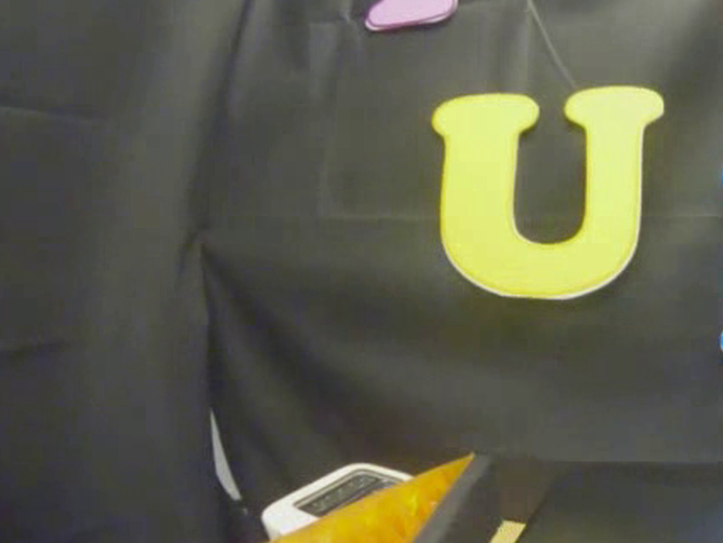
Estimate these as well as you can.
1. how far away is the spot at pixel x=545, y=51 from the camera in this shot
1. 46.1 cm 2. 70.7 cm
2. 70.7 cm
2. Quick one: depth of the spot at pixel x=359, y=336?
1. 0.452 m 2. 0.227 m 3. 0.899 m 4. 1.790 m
3. 0.899 m
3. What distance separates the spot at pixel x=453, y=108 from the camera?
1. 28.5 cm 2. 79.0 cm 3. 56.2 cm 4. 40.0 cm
2. 79.0 cm
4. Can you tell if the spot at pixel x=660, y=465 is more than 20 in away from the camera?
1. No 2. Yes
2. Yes
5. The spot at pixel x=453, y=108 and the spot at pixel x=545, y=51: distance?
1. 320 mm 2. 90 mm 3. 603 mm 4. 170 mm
4. 170 mm
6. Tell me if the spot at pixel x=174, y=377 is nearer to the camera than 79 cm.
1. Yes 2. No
2. No
